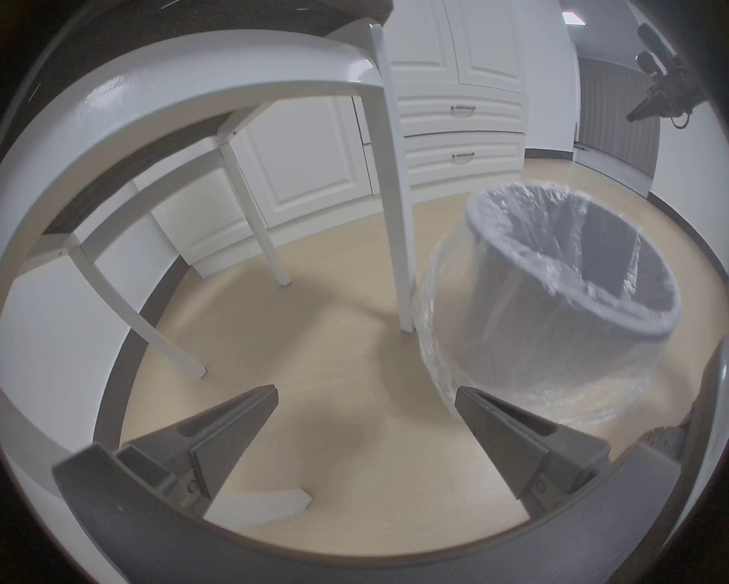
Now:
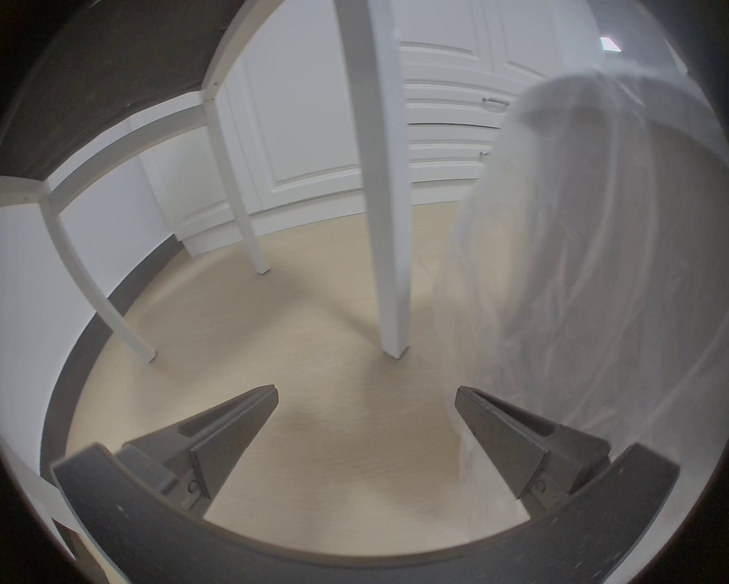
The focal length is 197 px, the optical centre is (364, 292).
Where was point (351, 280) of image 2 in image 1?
[365, 281]
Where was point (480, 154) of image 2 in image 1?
[452, 156]
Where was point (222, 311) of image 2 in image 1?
[261, 322]
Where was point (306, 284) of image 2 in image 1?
[329, 290]
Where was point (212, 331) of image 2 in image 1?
[259, 340]
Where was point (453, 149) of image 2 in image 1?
[429, 155]
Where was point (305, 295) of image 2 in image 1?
[331, 299]
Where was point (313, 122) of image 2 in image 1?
[306, 146]
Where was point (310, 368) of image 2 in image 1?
[354, 350]
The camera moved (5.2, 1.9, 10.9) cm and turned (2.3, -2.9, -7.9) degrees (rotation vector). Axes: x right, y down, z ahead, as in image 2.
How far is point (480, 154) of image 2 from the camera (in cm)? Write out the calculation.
Same point in image 1: (452, 156)
Lens distortion: too large to triangulate
Depth by eye: about 51.1 cm
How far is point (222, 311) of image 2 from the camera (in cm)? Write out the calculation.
Same point in image 1: (261, 322)
Lens distortion: too large to triangulate
Depth by eye: about 35.2 cm
